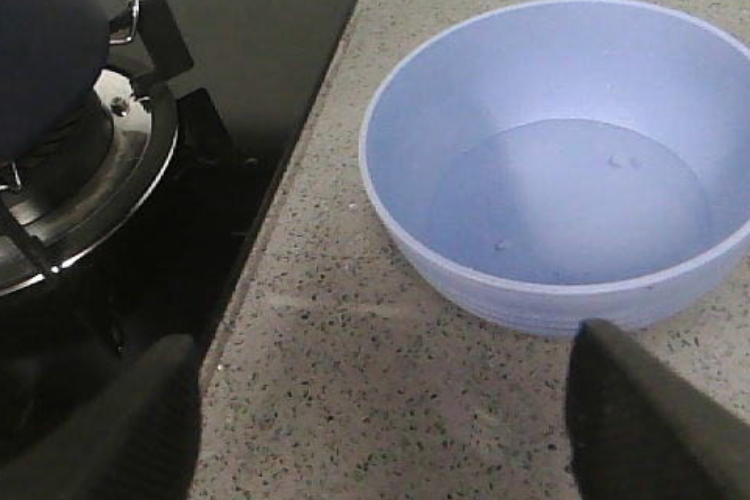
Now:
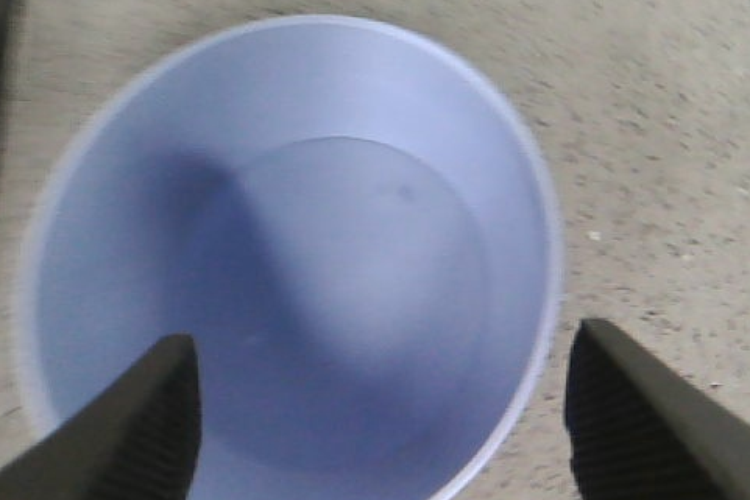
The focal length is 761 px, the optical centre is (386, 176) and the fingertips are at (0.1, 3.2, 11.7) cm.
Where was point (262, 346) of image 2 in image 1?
[512, 248]
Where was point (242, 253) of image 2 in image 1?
[498, 190]
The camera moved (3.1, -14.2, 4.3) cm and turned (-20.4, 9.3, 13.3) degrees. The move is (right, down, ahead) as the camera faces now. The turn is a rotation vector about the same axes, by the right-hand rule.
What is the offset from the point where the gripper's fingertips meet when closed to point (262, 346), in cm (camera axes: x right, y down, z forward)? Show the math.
Match in image 1: (512, 248)
Lens distortion: small
With the camera's turn undone = (512, 248) rotated by (20.4, -9.3, -13.3) degrees = (371, -43)
Disparity in y = -43 - 346 = -389 px
Pixels from centre = -43 - 176 = -219 px
Depth = (focal length · move down - pixels from centre · move ahead) / disparity = (761 · (-14.2) - (-219) · 4.3) / (-389) = (-10806.2 - (-941.7)) / (-389) = -9864.5 / (-389) = 25.4 cm
Right of the camera = (x - centre x) · depth / focal length = (262 - 386) · 25.4 / 761 = -4.1 cm
Down from the camera = (y - centre y) · depth / focal length = (346 - 176) · 25.4 / 761 = 5.7 cm
From the fingertips = (right, down, depth) - fingertips = (-4.1, 5.7, 25.4) - (0.1, 3.2, 11.7) = (-4.2, 2.5, 13.7) cm
Would the fingertips close on that exact spot? no
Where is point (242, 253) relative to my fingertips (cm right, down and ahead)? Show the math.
Match in image 1: (498, 190)
Lens distortion: small
With the camera's turn undone = (498, 190) rotated by (20.4, -9.3, -13.3) degrees = (344, -101)
Disparity in y = -101 - 253 = -354 px
Pixels from centre = -101 - 176 = -277 px
Depth = (focal length · move down - pixels from centre · move ahead) / disparity = (761 · (-14.2) - (-277) · 4.3) / (-354) = (-10806.2 - (-1191.1)) / (-354) = -9615.1 / (-354) = 27.2 cm
Right of the camera = (x - centre x) · depth / focal length = (242 - 386) · 27.2 / 761 = -5.1 cm
Down from the camera = (y - centre y) · depth / focal length = (253 - 176) · 27.2 / 761 = 2.8 cm
From the fingertips = (right, down, depth) - fingertips = (-5.1, 2.8, 27.2) - (0.1, 3.2, 11.7) = (-5.2, -0.4, 15.5) cm
Would the fingertips close on that exact spot? no
